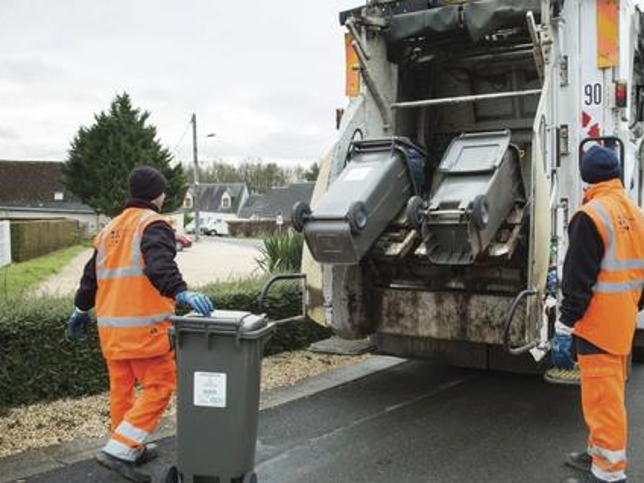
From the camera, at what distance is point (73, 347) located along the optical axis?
490 centimetres

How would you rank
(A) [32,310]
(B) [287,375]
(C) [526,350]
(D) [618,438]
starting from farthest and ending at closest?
(B) [287,375]
(A) [32,310]
(C) [526,350]
(D) [618,438]

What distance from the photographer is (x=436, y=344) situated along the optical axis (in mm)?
4998

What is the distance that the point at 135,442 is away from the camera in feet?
11.5

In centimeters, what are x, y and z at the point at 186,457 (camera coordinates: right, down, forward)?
(-59, 95, 317)

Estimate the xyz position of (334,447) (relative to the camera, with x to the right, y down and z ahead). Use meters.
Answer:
(0.08, 1.19, 4.15)

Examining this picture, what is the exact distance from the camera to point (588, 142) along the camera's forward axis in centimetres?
448

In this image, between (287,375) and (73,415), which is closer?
(73,415)

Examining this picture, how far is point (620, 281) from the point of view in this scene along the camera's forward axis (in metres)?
3.33

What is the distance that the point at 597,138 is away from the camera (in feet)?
14.3

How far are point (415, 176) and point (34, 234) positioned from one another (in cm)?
2217

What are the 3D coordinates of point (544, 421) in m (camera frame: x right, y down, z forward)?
(1.43, 1.16, 4.52)

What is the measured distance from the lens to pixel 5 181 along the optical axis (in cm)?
5488

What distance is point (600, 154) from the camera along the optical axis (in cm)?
351

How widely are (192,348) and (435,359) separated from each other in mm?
2381

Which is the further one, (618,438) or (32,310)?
(32,310)

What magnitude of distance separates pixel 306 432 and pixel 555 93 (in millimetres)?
2648

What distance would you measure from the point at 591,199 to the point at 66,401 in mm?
3570

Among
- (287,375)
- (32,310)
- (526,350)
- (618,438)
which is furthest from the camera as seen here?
(287,375)

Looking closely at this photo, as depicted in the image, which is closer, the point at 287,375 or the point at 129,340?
the point at 129,340

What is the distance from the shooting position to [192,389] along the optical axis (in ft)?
10.4

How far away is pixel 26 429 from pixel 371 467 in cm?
211

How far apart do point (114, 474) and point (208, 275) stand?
13.0m
